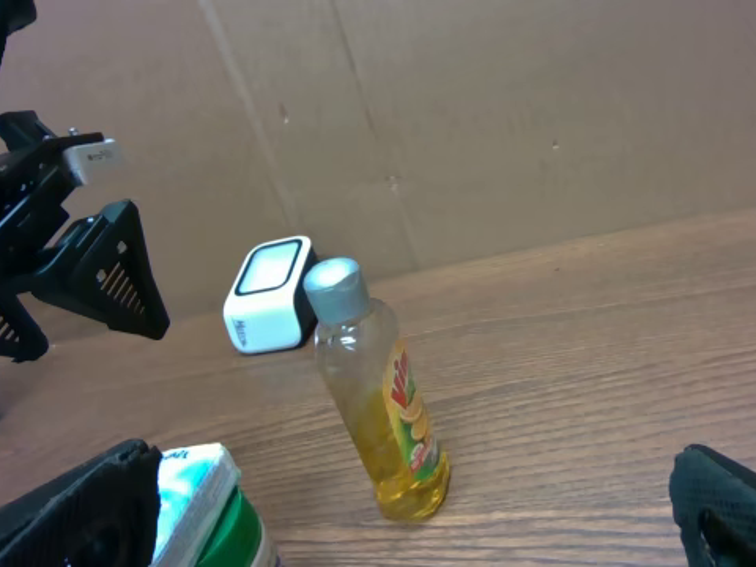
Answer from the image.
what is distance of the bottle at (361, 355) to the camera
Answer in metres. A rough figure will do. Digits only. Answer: 0.27
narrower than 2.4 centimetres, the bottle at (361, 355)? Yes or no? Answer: no
